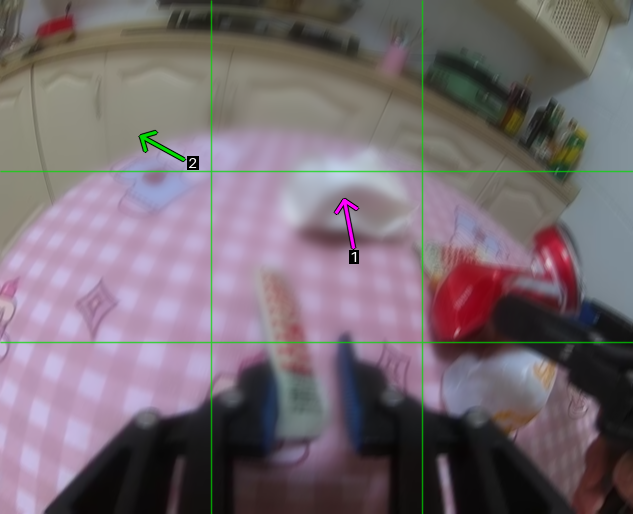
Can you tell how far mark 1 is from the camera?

About 17.1 centimetres.

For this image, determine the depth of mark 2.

About 67.3 centimetres.

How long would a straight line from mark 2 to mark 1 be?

About 81.1 centimetres.

